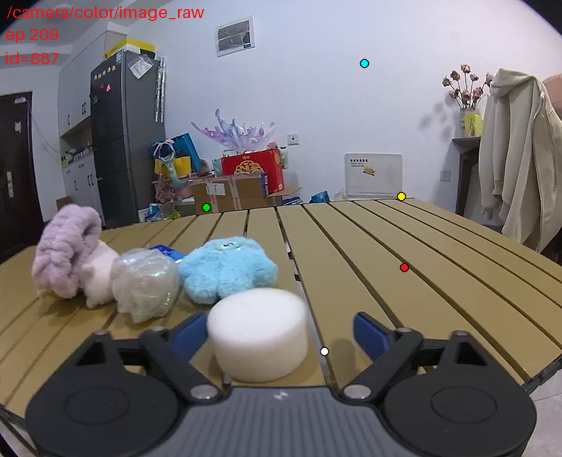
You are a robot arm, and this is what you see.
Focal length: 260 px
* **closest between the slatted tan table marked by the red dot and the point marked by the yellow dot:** the slatted tan table marked by the red dot
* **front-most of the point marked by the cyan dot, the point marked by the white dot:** the point marked by the white dot
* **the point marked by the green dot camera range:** 5.2 ft
